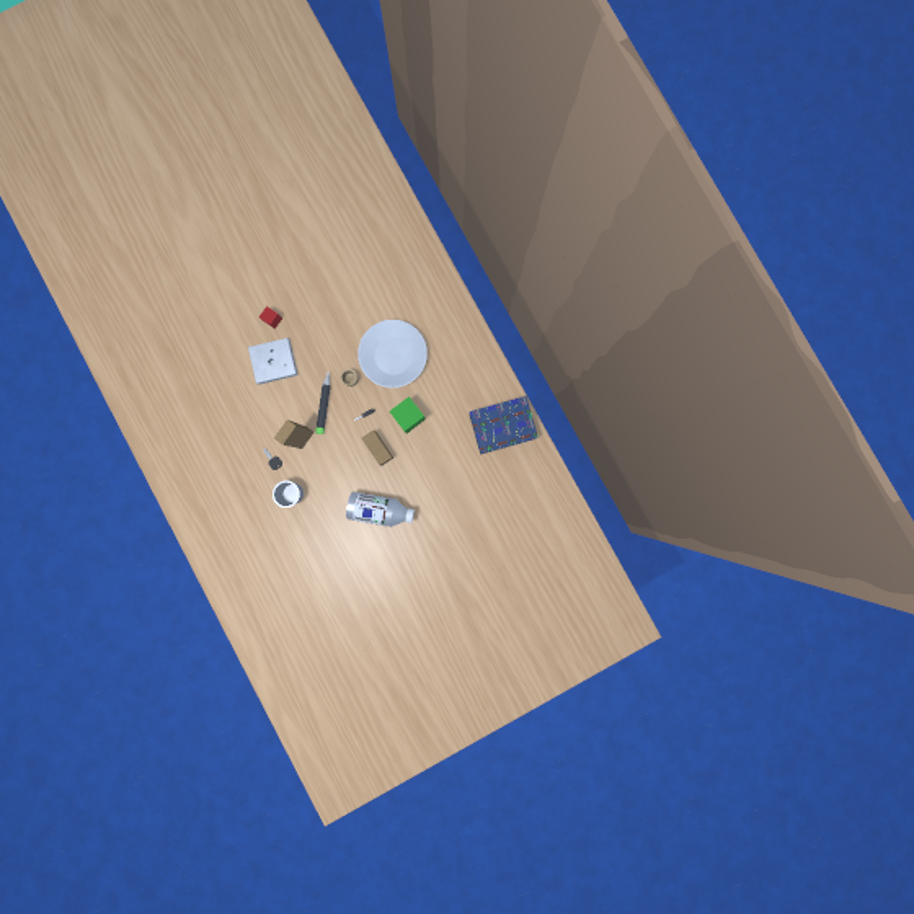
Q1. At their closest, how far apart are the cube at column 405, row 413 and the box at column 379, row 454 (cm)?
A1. About 5.0 cm

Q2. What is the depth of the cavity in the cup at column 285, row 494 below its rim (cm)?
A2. About 4.1 cm

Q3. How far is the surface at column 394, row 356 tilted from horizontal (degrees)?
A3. About 0°

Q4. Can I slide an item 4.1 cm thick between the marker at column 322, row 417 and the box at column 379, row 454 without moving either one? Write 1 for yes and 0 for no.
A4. 1

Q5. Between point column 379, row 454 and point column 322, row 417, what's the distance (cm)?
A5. About 15.3 cm

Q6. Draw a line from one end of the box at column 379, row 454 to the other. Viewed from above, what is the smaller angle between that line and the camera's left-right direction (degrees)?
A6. About 56°

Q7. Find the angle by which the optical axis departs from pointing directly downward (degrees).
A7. About 3°

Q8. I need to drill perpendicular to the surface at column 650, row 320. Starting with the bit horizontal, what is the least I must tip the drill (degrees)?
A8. About 0°

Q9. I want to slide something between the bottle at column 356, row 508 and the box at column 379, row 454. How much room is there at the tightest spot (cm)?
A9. About 6.4 cm

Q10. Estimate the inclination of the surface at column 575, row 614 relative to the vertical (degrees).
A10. About 90°

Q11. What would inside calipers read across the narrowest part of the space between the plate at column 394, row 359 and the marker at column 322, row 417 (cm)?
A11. About 7.3 cm

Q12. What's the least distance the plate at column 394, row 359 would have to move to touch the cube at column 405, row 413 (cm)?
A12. About 3.1 cm

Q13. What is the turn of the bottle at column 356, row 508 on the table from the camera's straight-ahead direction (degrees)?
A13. About 81°

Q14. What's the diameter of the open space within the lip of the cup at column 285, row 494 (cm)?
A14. About 4.9 cm

